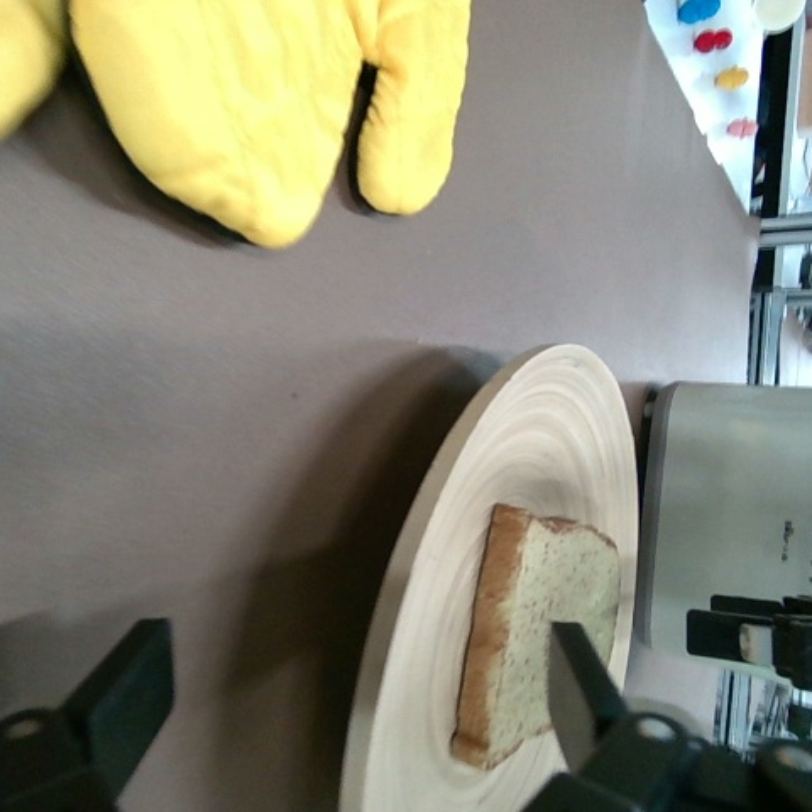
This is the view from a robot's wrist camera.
In the photo, the bread at pixel (x=548, y=570) is found to the right of the gripper.
Lining the jaws up with the plate at pixel (x=540, y=444) requires a translation of 7cm right and 4cm up.
Depth-wise, along the approach, the bread at pixel (x=548, y=570) lies in front of the fingers by 10cm.
Depth-wise, along the approach, the plate at pixel (x=540, y=444) lies in front of the fingers by 13cm.
